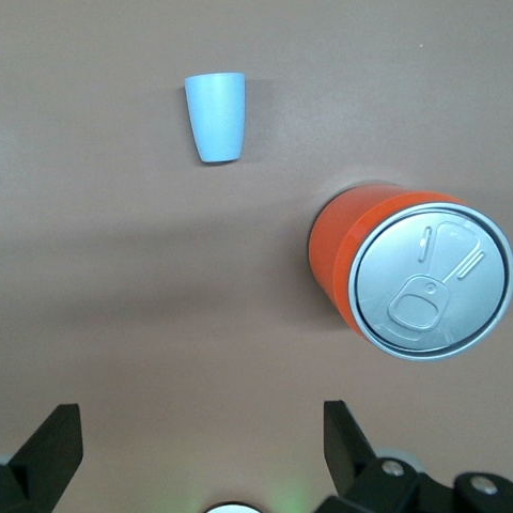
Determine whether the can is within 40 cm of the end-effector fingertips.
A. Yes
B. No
A
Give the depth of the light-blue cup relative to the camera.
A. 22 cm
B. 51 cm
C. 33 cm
B
